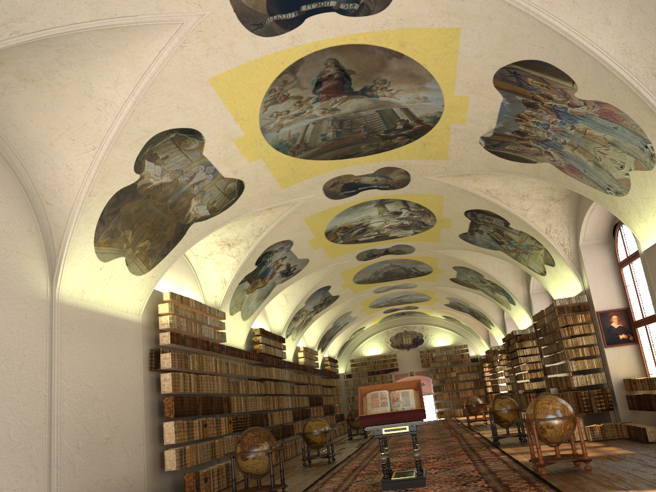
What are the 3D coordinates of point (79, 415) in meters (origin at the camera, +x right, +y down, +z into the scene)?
(-4.50, 2.86, 10.29)

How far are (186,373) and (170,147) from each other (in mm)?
6788

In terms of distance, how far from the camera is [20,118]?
9.01m

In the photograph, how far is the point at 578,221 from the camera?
15.9m

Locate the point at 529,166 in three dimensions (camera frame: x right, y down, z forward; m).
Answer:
(4.60, -2.08, 12.98)

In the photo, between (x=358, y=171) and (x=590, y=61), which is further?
(x=358, y=171)

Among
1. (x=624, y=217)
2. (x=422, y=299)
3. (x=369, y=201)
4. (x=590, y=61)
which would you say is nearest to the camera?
(x=590, y=61)

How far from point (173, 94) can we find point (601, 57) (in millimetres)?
6795

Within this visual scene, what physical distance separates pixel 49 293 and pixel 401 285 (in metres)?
22.2

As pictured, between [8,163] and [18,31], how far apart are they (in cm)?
322

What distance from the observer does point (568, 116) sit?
10407 mm

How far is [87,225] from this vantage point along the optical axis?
10417 mm

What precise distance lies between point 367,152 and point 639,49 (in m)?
6.50

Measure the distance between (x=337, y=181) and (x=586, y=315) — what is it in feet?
25.6

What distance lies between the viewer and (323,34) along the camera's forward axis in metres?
9.27

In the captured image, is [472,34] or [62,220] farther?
[62,220]

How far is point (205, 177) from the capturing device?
40.3 feet

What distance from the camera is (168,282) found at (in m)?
15.2

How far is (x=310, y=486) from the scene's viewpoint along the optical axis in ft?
41.0

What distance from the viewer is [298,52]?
31.5 ft

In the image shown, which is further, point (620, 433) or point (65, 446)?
point (620, 433)

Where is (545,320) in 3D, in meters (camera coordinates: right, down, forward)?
(6.79, 1.97, 17.72)

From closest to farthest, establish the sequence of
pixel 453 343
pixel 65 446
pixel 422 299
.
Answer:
pixel 65 446 < pixel 422 299 < pixel 453 343
